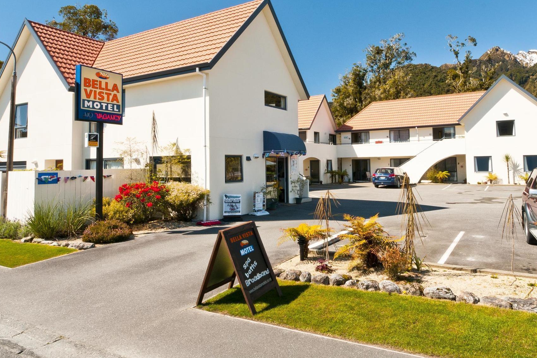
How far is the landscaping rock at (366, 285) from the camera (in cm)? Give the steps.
Endpoints: (357, 285), (378, 285)
True size ≈ 37.4 cm
Size in pixels = 378 − 357 = 21 px
Focal length ≈ 390 px
Depth = focal length × true size ÷ size in pixels = 390 × 37.4 ÷ 21 = 694.6 cm
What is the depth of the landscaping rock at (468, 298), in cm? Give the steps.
Endpoints: (456, 296), (479, 300)
True size ≈ 36.9 cm
Size in pixels = √((479 − 456)² + (300 − 296)²) = 23 px
Depth = focal length × true size ÷ size in pixels = 390 × 36.9 ÷ 23 = 625.7 cm
